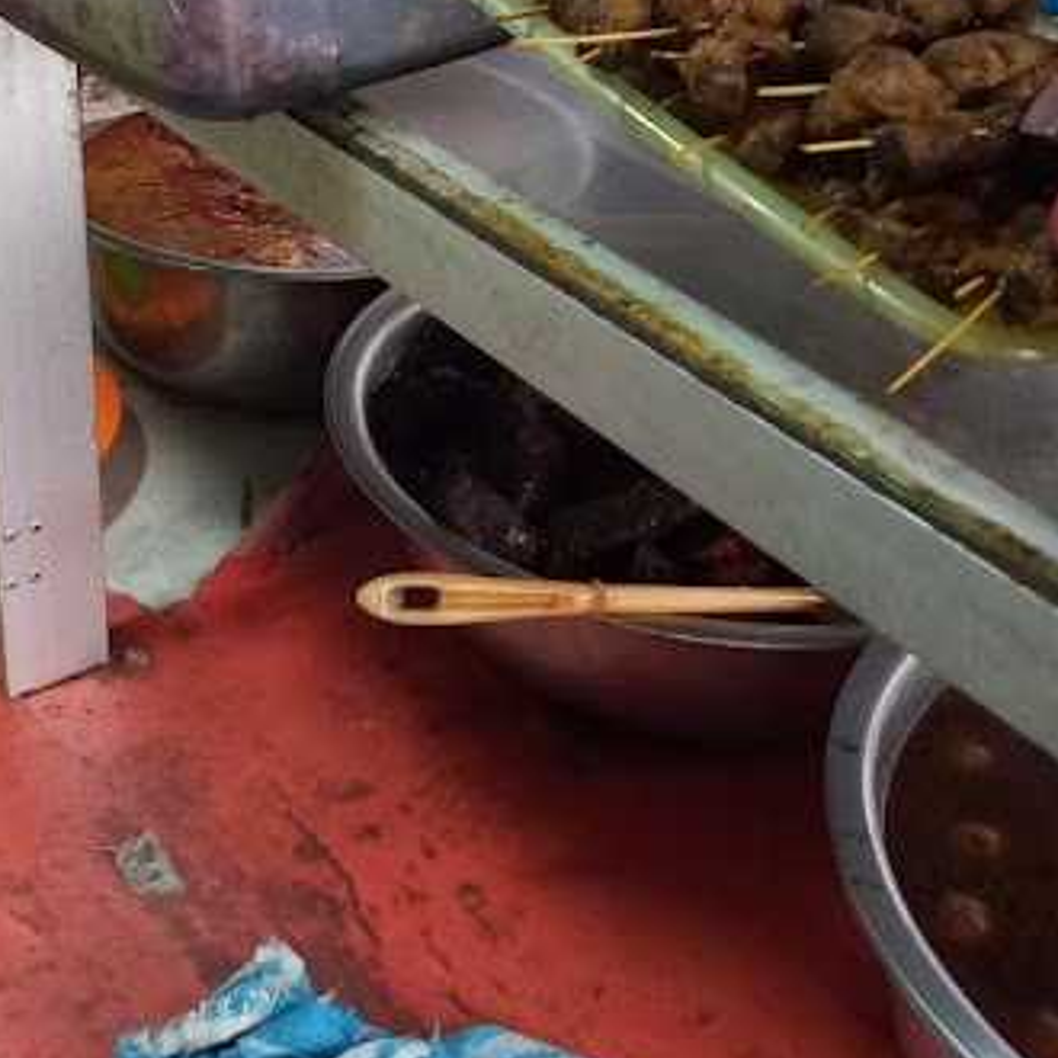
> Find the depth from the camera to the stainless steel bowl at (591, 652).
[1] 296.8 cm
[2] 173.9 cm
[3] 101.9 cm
[3] 101.9 cm
